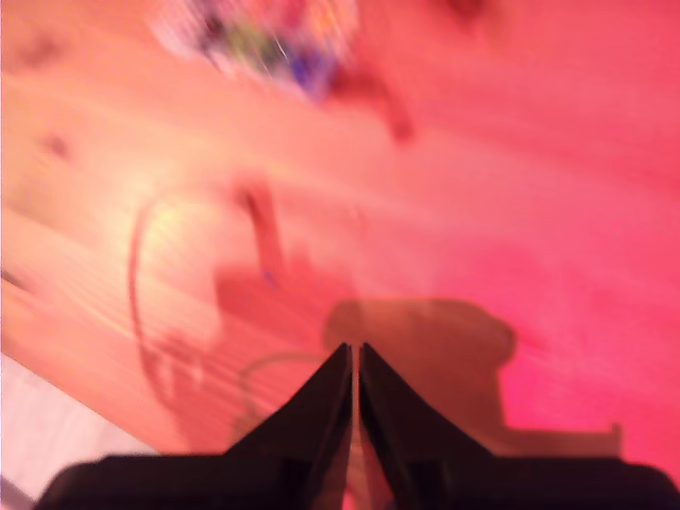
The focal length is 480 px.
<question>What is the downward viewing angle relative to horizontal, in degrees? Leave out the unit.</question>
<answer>70</answer>
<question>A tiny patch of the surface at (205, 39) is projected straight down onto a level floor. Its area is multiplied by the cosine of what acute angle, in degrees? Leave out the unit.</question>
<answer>3</answer>
